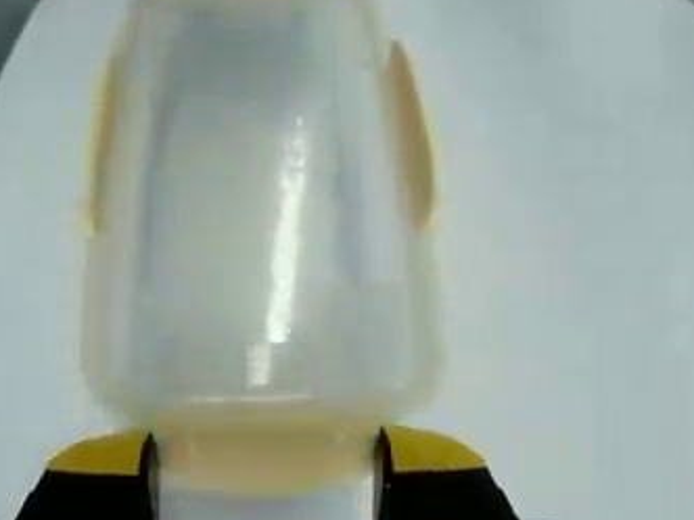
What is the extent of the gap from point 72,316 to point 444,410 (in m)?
0.192

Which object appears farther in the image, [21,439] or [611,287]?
[611,287]

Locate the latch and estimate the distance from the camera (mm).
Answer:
(262, 456), 111 mm

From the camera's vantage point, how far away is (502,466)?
211mm

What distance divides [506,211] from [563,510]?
18.5 cm

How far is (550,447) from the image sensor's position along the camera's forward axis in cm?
21.9

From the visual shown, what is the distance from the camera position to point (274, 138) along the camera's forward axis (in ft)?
0.610

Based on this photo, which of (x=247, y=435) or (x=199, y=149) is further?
(x=199, y=149)

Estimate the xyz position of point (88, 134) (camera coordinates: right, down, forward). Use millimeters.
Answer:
(-146, -71, 214)

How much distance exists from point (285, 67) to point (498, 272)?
0.159 metres

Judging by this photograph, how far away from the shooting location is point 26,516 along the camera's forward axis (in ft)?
0.186

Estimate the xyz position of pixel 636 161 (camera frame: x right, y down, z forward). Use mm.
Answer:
(245, -72, 304)

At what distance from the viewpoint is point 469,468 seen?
0.090 meters

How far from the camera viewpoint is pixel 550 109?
29.6 cm

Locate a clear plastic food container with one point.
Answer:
[258,232]

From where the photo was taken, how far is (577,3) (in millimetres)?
367

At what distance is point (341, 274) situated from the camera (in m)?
0.174

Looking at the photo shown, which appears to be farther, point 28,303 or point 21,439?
point 28,303

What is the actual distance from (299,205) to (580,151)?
23.0cm
